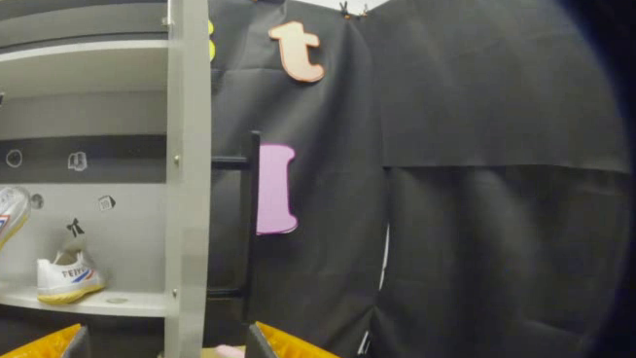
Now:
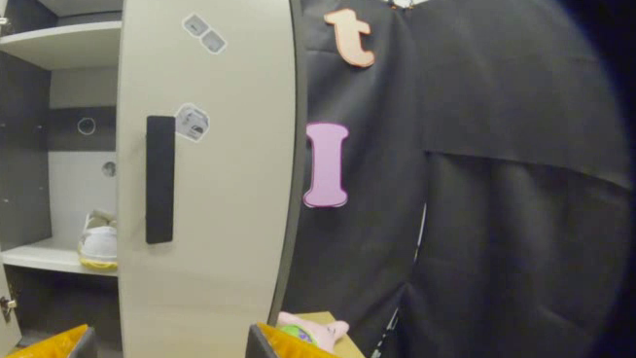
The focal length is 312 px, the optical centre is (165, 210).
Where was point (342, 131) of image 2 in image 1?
[289, 152]
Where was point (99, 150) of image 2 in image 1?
[26, 182]
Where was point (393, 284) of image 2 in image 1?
[359, 309]
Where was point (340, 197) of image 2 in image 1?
[290, 223]
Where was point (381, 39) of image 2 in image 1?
[332, 51]
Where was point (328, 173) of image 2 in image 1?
[275, 198]
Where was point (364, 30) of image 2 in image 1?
[312, 43]
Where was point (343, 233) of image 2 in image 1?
[299, 260]
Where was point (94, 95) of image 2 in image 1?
[22, 127]
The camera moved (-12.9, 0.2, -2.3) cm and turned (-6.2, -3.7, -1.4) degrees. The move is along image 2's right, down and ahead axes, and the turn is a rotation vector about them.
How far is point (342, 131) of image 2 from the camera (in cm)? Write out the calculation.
Same point in image 1: (289, 152)
Lens distortion: too large to triangulate
Depth by eye ≈ 87.4 cm
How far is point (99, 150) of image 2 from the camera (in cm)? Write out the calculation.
Same point in image 1: (26, 182)
Lens distortion: too large to triangulate
Depth by eye ≈ 73.2 cm
